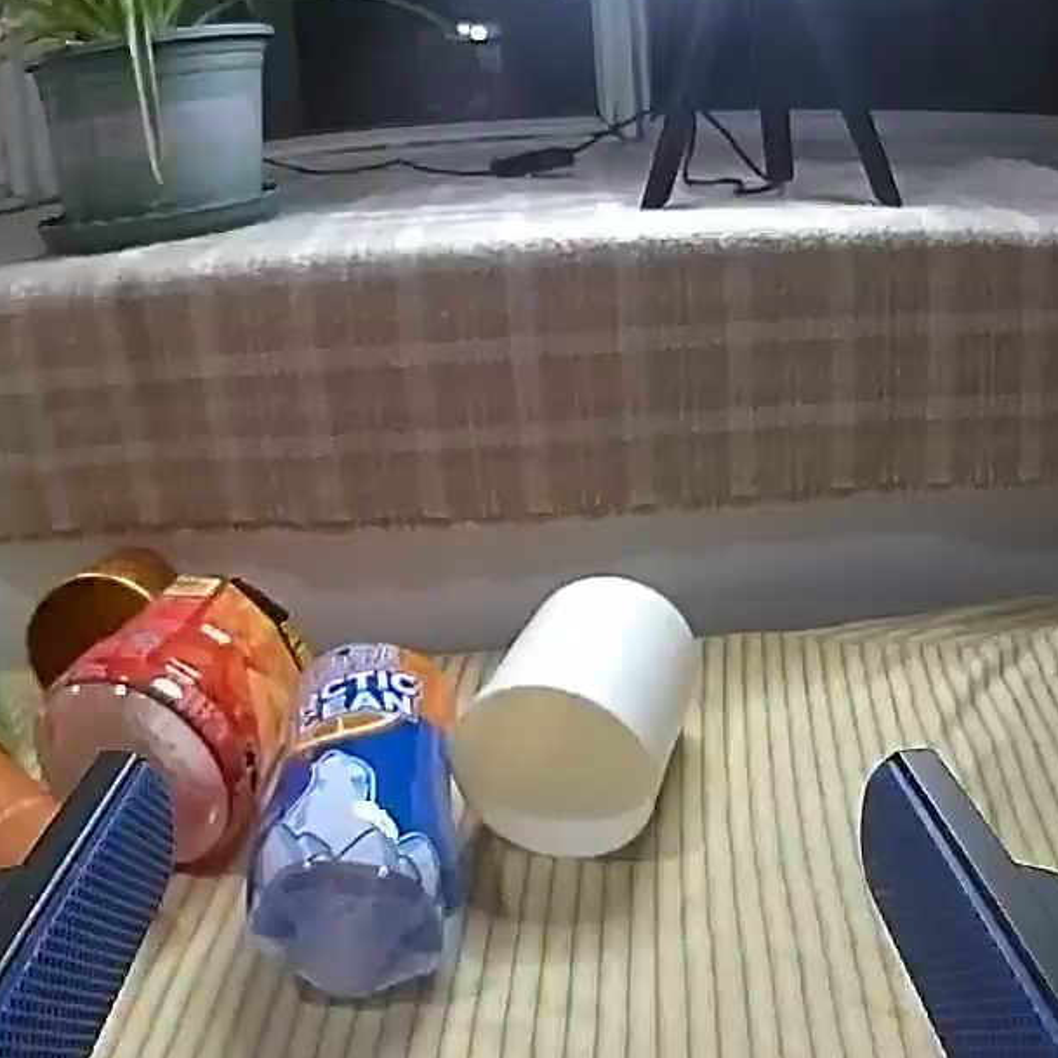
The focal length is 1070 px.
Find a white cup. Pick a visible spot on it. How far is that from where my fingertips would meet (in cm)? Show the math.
Where the fingertips would meet: at (527, 771), depth ≈ 12.9 cm
White cup: at (562, 753), depth ≈ 34.4 cm
Ahead = object depth - fingertip depth = 34.4 - 12.9 = 21.5 cm
Right of the fingertips ≈ 1.3 cm
Down from the fingertips ≈ 5.4 cm
Total distance = sqrt(ahead^2 + right^2 + down^2) = sqrt(21.5^2 + 1.3^2 + 5.4^2) = 22.2 cm
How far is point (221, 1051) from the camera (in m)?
0.281
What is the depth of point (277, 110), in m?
1.196
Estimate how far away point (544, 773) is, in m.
0.348
